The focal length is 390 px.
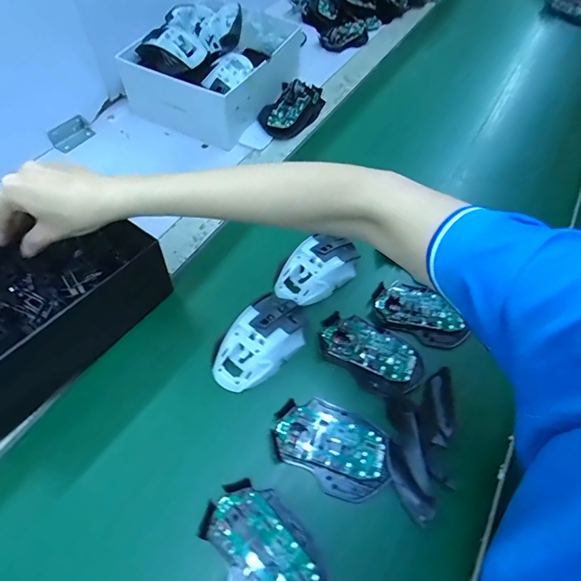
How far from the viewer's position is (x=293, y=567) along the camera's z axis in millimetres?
315

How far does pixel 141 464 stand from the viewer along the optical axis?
17.07 inches

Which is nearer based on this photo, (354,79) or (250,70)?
(250,70)

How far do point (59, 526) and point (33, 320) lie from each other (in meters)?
0.200

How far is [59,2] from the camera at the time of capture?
0.504 metres

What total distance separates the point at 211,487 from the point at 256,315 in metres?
0.216

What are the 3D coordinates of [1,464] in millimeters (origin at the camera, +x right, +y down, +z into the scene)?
(-264, 159, 355)

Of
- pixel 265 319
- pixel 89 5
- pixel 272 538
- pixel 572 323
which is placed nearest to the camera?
pixel 572 323

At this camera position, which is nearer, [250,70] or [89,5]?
[250,70]

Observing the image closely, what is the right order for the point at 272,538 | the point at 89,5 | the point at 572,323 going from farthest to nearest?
the point at 89,5, the point at 272,538, the point at 572,323

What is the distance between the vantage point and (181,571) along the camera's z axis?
0.401m

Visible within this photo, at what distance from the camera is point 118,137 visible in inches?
23.83

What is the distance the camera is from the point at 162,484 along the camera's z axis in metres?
0.436

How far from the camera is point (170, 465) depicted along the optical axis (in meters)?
0.447

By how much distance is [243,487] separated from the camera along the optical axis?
34.5cm

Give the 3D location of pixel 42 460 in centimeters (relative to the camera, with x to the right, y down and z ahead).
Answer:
(-24.2, 16.6, 38.1)

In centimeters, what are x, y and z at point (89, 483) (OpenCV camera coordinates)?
(-20.6, 19.8, 39.9)

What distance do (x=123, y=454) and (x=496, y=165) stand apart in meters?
0.921

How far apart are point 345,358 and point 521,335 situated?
20.1 cm

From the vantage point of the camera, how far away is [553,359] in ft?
0.740

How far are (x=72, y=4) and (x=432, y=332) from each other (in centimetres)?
62.4

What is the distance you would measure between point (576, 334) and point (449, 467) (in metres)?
0.225

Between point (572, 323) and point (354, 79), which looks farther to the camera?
point (354, 79)
